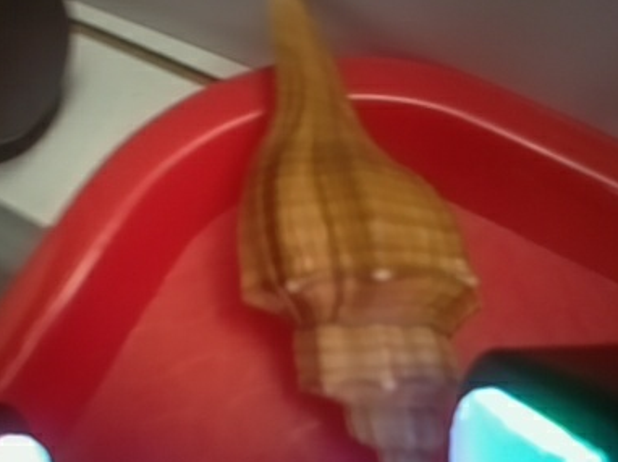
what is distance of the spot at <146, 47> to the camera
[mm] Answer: 126
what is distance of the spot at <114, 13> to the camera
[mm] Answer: 129
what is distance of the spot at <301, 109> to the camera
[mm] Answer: 94
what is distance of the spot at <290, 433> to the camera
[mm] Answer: 92
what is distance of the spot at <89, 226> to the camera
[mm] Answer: 85
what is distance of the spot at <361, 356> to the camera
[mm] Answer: 85
